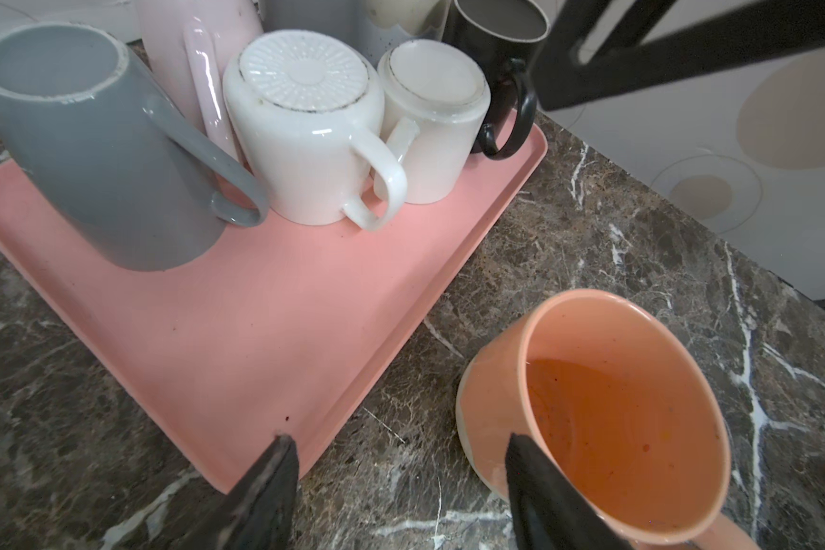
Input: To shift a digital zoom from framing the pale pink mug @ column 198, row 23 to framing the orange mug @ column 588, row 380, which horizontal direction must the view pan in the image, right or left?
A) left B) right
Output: B
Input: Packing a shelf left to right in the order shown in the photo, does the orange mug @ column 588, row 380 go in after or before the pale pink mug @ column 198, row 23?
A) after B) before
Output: A
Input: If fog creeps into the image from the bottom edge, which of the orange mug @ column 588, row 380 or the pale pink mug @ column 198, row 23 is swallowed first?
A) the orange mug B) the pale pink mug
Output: A
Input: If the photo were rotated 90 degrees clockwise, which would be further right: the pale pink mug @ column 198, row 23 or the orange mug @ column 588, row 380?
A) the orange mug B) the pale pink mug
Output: B
